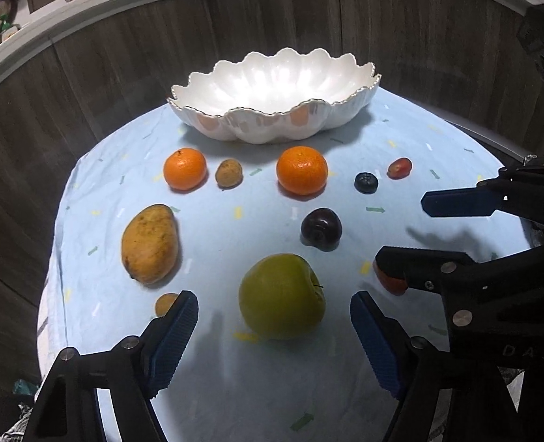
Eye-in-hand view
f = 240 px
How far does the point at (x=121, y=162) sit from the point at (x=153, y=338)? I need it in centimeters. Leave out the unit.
32.1
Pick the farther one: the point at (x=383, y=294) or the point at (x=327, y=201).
point at (x=327, y=201)
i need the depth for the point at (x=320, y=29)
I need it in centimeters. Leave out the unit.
41.9
